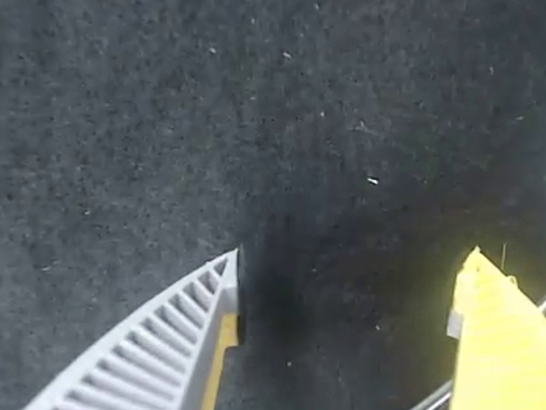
At what distance from the camera does the surface at (542, 265) appear in metres? Return JSON. -> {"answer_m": 0.124}
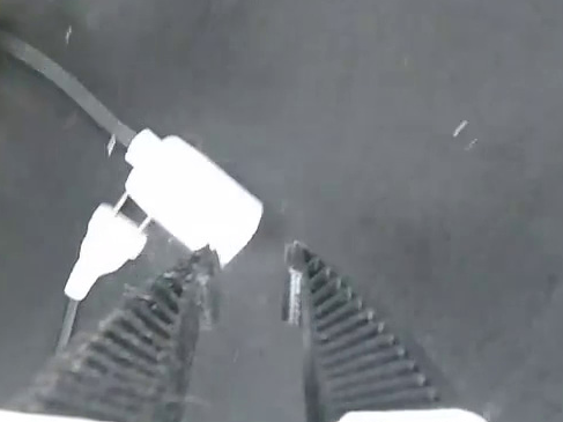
At what distance from the camera does the surface at (370, 332) appear in metres? Return JSON. -> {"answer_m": 0.098}
